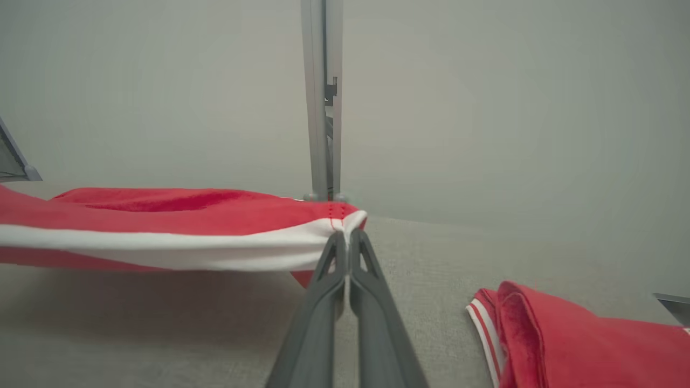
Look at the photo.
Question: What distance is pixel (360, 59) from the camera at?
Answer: Roughly 48.6 centimeters.

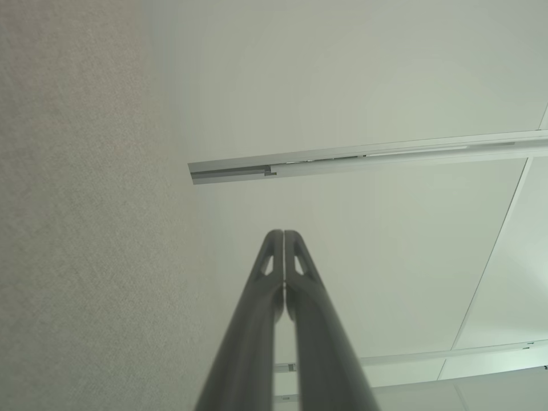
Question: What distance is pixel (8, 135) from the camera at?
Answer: Roughly 15.4 centimeters.

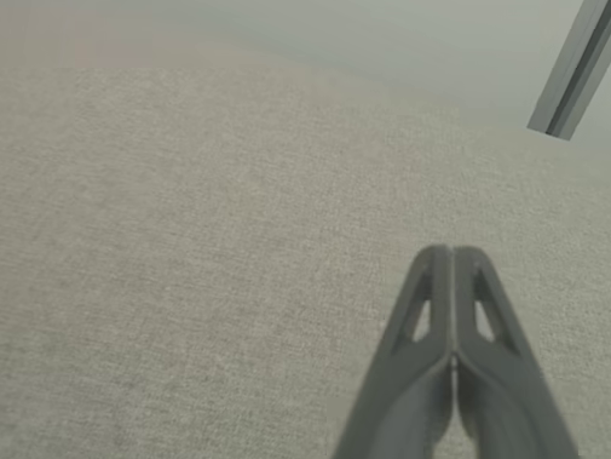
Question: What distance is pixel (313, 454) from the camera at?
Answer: Roughly 20.6 centimeters.

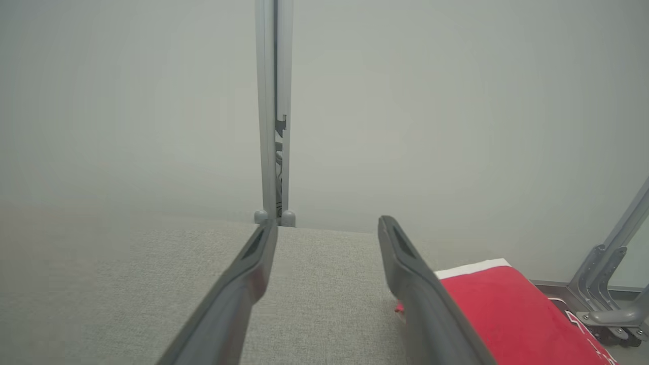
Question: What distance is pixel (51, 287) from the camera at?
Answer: Roughly 27.8 centimeters.

